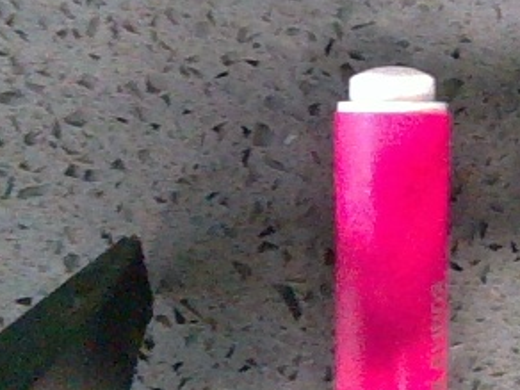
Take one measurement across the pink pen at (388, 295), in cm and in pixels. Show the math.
Real size ≈ 1.4 cm
Opposite edges: (336, 295), (445, 295)
Apparent size = 445 − 336 = 109 px
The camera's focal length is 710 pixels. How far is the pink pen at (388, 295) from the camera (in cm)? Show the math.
Distance = focal length × real size / apparent size = 710 × 1.4 / 109 = 9.1 cm
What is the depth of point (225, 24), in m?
0.103
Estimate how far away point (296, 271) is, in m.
0.103
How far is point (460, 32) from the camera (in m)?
0.102
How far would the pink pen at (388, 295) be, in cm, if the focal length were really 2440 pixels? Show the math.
Distance = focal length × real size / apparent size = 2440 × 1.4 / 109 = 31.3 cm
